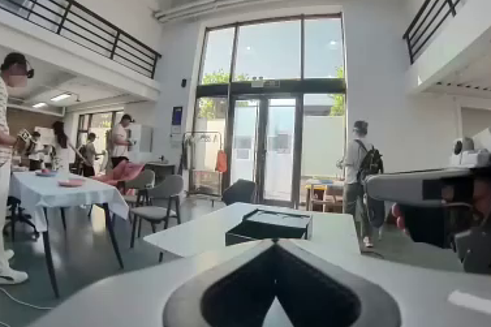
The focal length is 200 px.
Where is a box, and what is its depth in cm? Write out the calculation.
Position in the image: (261, 223)
Endpoints: (232, 228), (310, 221)
Size in the image = √((310 - 232)² + (228 - 221)²) = 78 px
Physical size ≈ 28.3 cm
Distance from the camera = focal length · physical size / size in the image = 200 · 28.3 / 78 = 72.6 cm
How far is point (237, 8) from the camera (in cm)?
431.6
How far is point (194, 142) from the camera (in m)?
4.32
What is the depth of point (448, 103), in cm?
321.4
